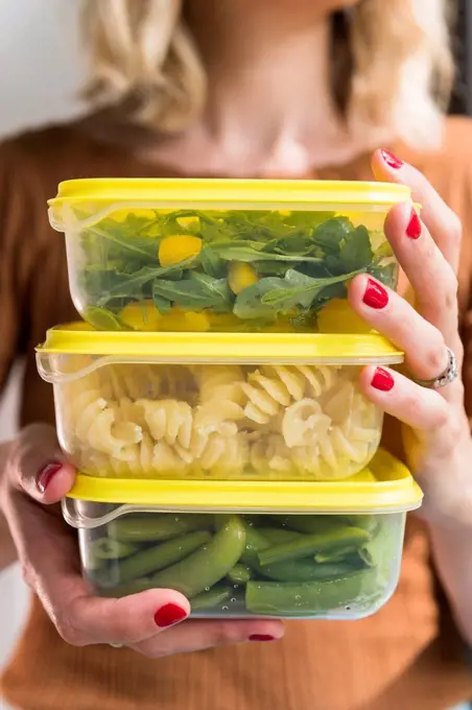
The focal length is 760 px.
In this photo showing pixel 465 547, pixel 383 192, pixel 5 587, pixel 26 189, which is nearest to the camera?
pixel 383 192

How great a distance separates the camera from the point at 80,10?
29.8 inches

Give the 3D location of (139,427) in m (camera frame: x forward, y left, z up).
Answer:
(0.40, 0.05, -0.04)

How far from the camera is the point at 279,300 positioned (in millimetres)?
387

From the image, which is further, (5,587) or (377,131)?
(5,587)

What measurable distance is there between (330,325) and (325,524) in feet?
0.37

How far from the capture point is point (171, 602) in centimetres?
41

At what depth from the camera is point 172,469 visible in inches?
16.3

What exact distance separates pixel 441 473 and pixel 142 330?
211 millimetres

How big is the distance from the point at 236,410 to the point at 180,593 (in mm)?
111

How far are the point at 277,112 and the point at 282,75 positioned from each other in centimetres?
3

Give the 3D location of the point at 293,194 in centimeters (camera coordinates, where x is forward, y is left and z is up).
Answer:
(39, -3, 8)

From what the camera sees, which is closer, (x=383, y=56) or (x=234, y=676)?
(x=234, y=676)

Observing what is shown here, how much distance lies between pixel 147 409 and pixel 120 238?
9cm

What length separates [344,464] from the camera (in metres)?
0.41

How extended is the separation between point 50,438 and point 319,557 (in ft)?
0.69

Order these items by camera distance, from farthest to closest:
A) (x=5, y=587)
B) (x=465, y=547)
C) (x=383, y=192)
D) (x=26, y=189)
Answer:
(x=5, y=587), (x=26, y=189), (x=465, y=547), (x=383, y=192)

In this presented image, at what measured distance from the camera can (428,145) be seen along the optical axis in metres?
0.67

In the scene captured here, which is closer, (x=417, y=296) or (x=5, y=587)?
(x=417, y=296)

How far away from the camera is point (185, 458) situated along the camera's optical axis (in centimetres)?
41

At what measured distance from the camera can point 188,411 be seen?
1.30 ft

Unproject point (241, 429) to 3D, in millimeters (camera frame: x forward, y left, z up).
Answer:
(399, -3, -39)

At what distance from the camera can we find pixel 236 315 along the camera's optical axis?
0.40m
